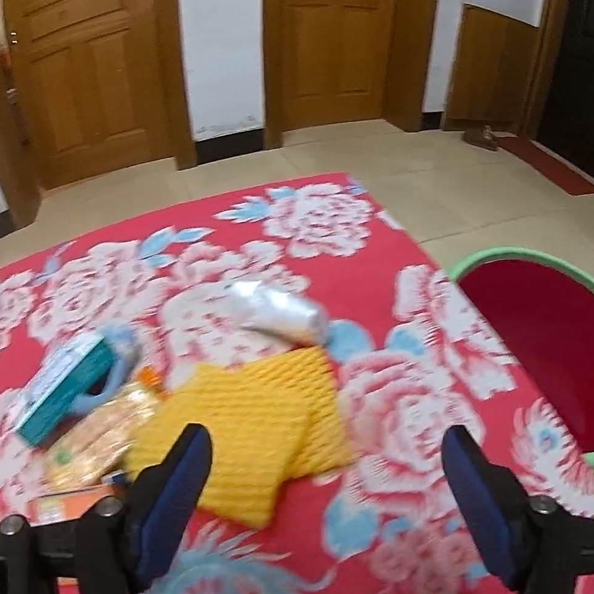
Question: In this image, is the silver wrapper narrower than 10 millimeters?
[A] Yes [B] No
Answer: B

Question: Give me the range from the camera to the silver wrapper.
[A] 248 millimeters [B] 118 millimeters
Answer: A

